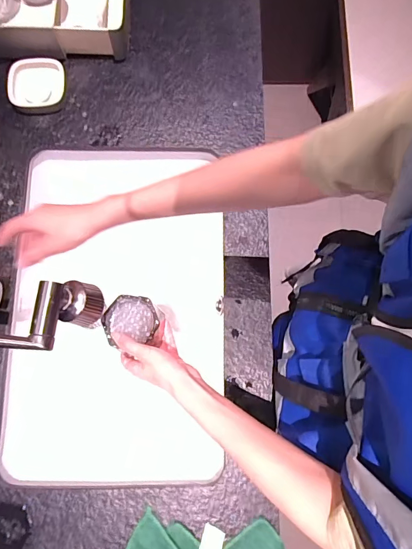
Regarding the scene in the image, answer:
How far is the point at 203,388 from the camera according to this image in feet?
1.464

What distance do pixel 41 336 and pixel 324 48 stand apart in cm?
169.7

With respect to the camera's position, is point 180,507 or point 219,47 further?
point 219,47

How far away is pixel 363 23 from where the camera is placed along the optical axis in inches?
46.84

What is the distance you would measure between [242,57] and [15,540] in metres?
0.808

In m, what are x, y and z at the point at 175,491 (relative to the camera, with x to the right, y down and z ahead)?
(-0.041, 0.291, 0.514)

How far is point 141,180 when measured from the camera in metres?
0.785

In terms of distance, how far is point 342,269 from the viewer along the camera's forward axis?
0.445 m

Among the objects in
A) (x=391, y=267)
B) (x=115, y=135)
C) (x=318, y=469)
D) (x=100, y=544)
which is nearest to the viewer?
(x=391, y=267)

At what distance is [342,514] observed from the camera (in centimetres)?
30.0

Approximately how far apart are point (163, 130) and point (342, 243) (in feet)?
1.136

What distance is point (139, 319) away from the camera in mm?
525

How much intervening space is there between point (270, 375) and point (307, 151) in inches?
13.18

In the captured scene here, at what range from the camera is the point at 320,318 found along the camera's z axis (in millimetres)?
432

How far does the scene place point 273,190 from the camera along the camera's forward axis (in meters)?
0.366

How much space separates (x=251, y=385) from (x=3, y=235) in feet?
1.243

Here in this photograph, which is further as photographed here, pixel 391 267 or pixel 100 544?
pixel 100 544

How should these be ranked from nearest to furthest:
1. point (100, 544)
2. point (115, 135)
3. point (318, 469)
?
point (318, 469), point (100, 544), point (115, 135)

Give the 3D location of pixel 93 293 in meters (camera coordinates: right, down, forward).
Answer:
(-0.133, 0.023, 0.451)

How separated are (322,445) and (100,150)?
52.7cm

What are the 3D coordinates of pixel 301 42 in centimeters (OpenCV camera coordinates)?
(38.9, -94.6, 154.4)

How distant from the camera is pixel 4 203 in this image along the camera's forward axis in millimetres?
597

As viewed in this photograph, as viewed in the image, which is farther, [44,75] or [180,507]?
[44,75]
